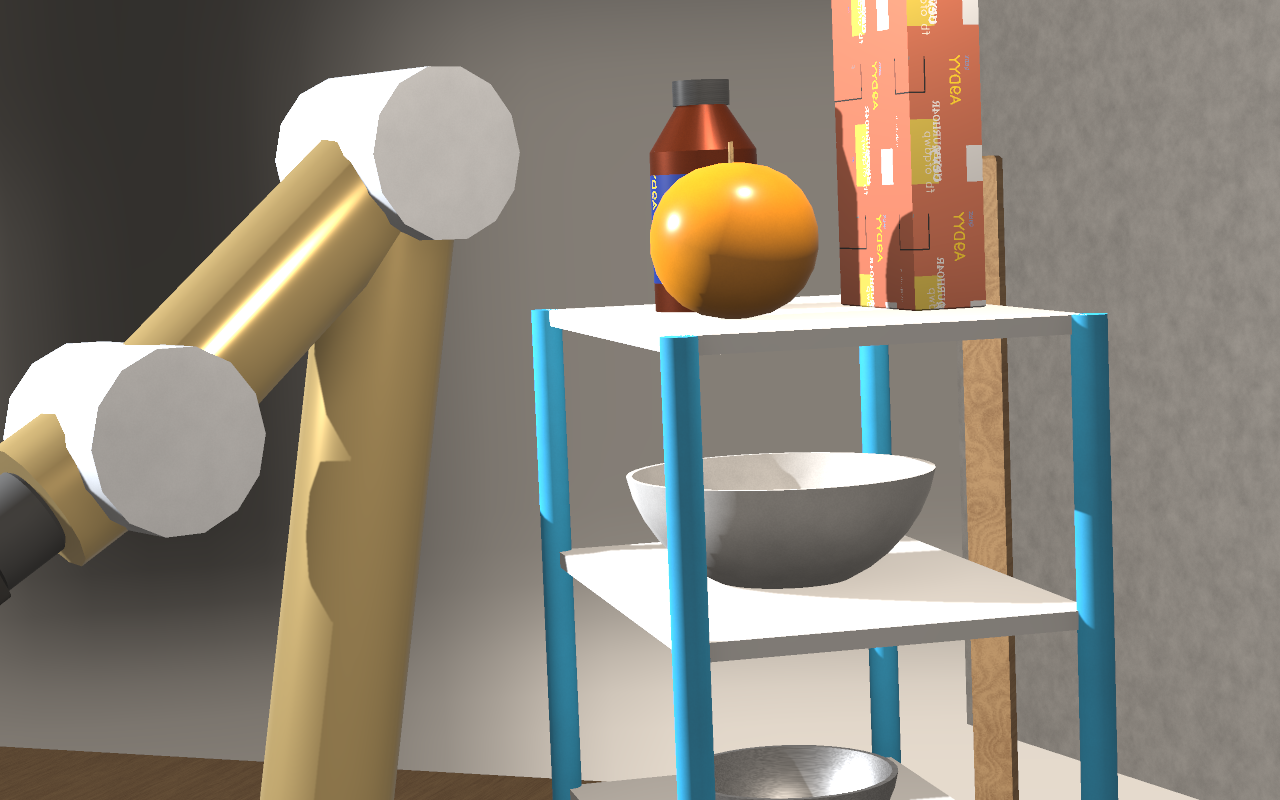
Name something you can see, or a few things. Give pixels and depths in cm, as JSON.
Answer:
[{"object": "bowl", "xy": [795, 520], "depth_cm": 110.4}]

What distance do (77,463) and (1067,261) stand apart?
4897 mm

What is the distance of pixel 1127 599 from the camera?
5.841 meters

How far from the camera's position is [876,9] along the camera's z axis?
1145 millimetres

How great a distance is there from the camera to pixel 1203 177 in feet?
17.925

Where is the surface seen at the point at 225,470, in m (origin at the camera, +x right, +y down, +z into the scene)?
(-0.237, 0.040, 1.320)

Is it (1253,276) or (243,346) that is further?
(1253,276)

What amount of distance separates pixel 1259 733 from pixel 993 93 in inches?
72.73

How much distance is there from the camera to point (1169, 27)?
5.532 metres

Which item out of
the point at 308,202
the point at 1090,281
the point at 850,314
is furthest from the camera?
the point at 1090,281

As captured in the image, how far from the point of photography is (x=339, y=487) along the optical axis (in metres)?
1.425

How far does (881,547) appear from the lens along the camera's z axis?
1.140 metres

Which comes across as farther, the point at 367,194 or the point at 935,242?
the point at 367,194

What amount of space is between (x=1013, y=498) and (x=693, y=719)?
210.02 inches

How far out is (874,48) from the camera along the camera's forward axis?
3.775 feet

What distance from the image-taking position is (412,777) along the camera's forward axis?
617.7 cm

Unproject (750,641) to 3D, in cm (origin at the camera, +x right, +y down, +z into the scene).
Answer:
(4.9, 10.7, 102.1)

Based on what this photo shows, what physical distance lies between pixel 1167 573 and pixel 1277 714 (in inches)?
18.78
